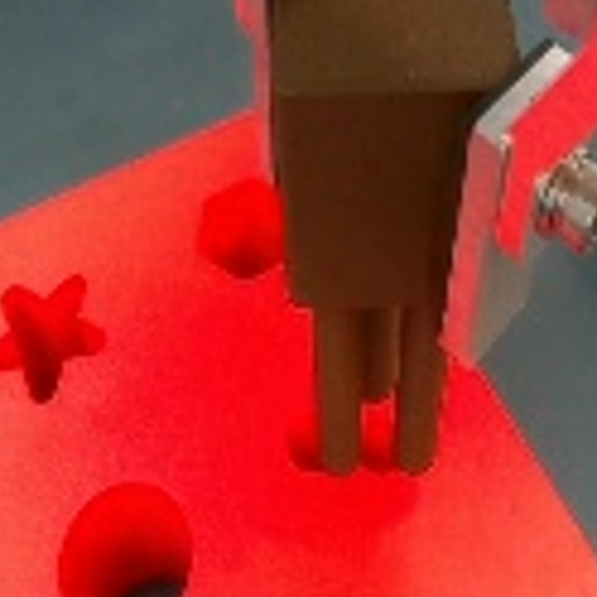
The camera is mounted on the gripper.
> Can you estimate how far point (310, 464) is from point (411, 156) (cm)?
About 12.1 cm
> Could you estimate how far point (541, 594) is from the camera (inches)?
About 7.6 in
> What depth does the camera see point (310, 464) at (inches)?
About 9.0 in
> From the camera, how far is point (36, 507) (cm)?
About 20.8 cm
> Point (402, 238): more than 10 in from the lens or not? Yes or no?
No
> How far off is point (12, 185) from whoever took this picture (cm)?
About 33.8 cm
